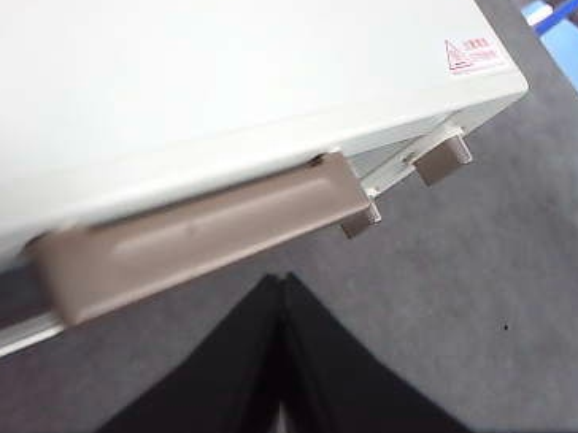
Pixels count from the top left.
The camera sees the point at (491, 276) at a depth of 61.5cm.
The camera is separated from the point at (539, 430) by 56.4cm.
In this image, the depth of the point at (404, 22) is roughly 33.3cm.
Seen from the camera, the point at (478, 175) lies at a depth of 67.2cm.
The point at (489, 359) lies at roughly 56.8cm from the camera.
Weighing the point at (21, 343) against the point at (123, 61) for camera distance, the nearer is the point at (123, 61).
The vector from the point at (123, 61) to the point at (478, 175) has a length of 49.8cm.
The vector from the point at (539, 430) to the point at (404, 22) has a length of 36.6cm.
